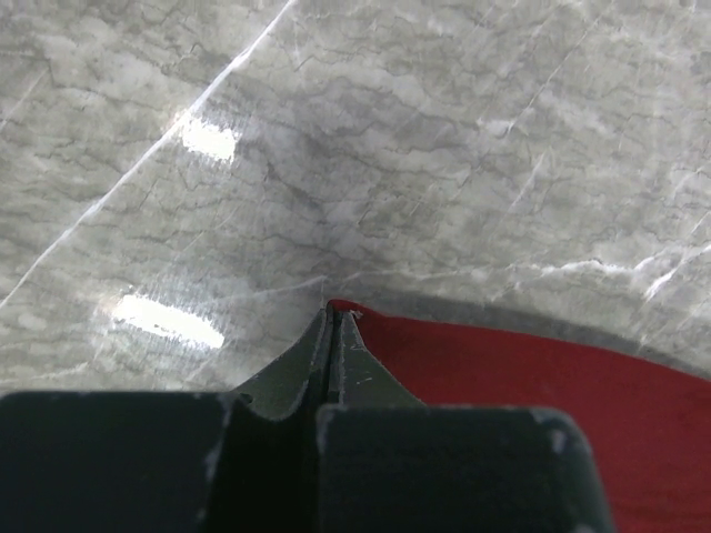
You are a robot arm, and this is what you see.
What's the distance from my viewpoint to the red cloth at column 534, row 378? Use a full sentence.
Looking through the camera, the red cloth at column 534, row 378 is about 22.2 centimetres away.
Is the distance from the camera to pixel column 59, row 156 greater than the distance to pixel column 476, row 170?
nope
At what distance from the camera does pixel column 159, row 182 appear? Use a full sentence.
The depth of pixel column 159, row 182 is 16.9 centimetres.
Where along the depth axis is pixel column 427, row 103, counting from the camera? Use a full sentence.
As far as I can tell, pixel column 427, row 103 is 18.0 centimetres from the camera.
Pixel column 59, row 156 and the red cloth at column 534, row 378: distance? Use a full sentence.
The distance from pixel column 59, row 156 to the red cloth at column 534, row 378 is 23.3 centimetres.
